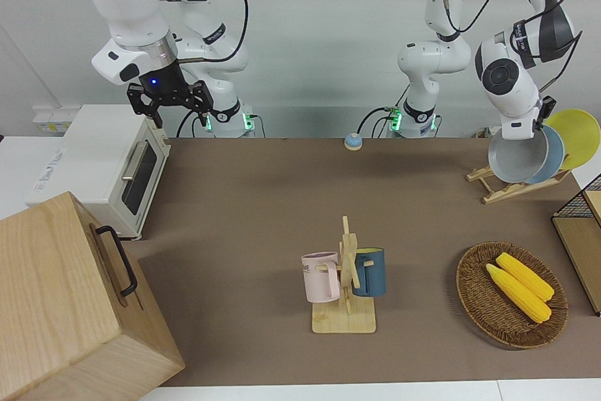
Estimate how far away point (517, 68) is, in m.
0.68
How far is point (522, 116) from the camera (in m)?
0.79
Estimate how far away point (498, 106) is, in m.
0.75
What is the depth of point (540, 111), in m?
0.82
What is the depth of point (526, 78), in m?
0.69
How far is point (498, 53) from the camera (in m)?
0.72
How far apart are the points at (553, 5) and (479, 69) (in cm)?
17.0
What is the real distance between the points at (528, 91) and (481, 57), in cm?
12.9
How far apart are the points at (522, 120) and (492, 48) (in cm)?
17.9
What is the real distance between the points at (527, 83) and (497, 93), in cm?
6.2
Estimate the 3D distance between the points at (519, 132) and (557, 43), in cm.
19.4
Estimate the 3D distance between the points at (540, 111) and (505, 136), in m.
0.10
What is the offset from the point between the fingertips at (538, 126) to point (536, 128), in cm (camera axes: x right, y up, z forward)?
-1.2, -1.0, -0.9
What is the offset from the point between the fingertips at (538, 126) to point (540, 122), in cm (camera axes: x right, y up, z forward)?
-2.1, 0.0, -4.1
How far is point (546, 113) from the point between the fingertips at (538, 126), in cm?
6.9
